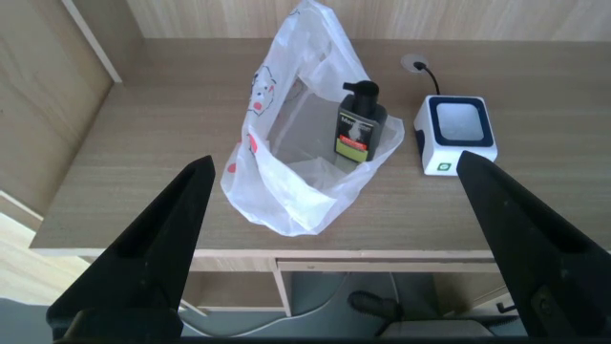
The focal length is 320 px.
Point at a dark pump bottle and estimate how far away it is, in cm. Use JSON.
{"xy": [361, 114], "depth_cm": 41.6}
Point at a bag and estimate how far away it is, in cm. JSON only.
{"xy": [291, 184], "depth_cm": 37.0}
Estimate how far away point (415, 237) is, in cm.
43.5
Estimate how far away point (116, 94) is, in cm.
58.4
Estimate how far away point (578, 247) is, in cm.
7.9
